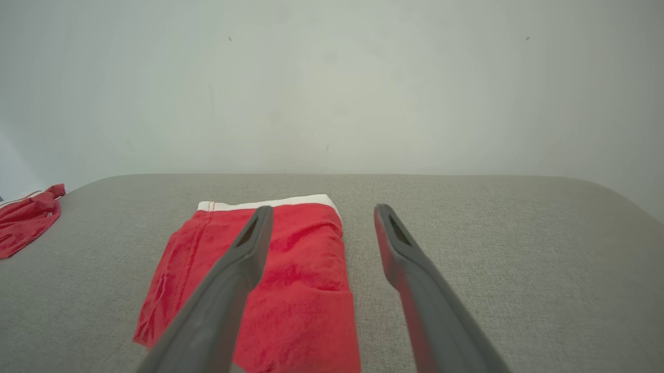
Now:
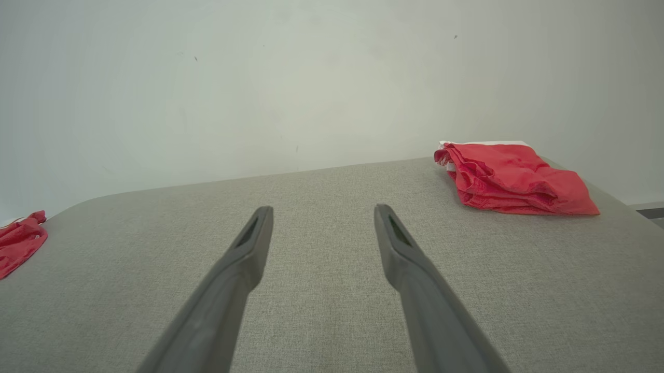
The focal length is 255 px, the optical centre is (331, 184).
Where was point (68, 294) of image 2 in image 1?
[64, 291]
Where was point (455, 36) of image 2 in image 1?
[524, 37]
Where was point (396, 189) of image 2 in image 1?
[440, 214]
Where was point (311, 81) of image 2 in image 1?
[350, 74]
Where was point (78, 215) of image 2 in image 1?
[93, 194]
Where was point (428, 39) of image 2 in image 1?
[491, 38]
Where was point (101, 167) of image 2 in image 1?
[125, 144]
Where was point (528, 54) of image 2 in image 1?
[606, 67]
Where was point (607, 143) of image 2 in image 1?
out of view
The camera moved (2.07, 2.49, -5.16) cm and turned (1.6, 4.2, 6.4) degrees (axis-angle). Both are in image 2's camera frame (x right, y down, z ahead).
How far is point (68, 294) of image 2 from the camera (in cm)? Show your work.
Match in image 1: (64, 291)
Lens distortion: too large to triangulate
Estimated depth ≈ 28.9 cm
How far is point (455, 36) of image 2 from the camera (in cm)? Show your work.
Match in image 1: (524, 37)
Lens distortion: too large to triangulate
Estimated depth ≈ 51.8 cm
